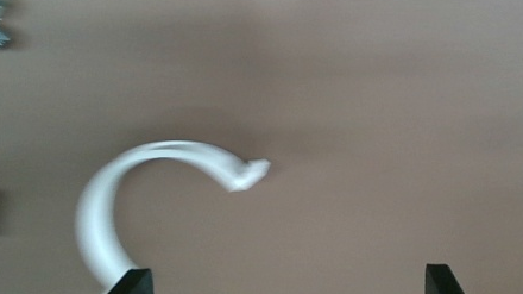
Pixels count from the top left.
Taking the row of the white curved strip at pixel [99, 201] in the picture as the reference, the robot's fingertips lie below it.
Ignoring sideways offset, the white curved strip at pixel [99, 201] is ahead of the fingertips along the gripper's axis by 24.8cm.
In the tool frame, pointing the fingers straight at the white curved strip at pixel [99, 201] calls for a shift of 19.2cm to the left and 5.1cm down.
